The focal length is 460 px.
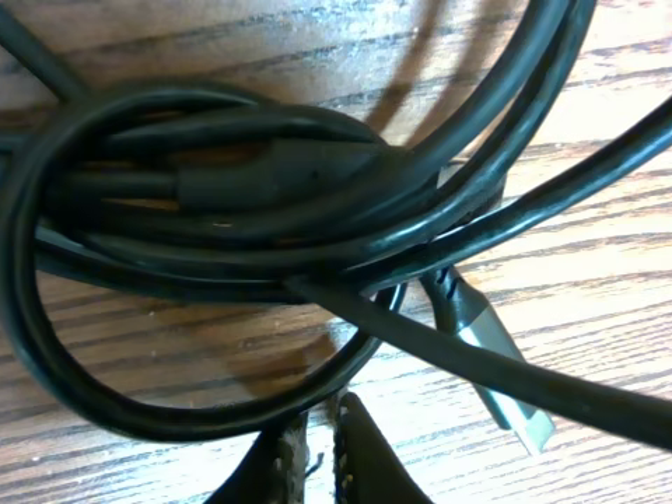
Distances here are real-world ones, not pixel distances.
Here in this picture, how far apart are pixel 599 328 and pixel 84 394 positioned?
10.9cm

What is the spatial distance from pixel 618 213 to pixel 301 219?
7.2 cm

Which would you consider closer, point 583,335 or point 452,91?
point 452,91

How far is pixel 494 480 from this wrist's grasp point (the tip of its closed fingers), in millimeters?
56

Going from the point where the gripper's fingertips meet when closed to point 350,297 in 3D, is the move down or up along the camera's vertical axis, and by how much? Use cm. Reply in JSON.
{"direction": "up", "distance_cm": 2.7}

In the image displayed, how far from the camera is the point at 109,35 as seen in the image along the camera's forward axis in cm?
6.5

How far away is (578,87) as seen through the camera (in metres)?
0.086

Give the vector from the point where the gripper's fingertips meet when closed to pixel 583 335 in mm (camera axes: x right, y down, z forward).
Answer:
(61, -14, 13)

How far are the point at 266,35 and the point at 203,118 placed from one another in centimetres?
1.7

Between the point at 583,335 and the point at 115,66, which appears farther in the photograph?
the point at 583,335

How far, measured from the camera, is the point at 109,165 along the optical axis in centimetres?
6.5

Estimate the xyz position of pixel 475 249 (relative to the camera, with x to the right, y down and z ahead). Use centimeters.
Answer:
(2.3, 0.0, 7.6)

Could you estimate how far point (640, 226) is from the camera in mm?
101

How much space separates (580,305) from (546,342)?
11 mm

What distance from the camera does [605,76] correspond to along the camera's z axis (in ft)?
0.283

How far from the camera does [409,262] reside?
76mm

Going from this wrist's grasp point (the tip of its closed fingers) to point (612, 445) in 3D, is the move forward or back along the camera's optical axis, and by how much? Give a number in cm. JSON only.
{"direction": "forward", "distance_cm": 3.0}

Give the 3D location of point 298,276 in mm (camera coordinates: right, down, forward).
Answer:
(-6, 4, 72)

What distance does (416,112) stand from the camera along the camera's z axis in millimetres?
80

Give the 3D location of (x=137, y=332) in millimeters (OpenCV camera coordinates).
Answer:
(-36, 15, 81)

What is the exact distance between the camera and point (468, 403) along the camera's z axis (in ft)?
0.349

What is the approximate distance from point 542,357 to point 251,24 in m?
0.093

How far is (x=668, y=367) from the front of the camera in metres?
0.119

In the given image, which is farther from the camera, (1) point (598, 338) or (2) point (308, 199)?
(1) point (598, 338)
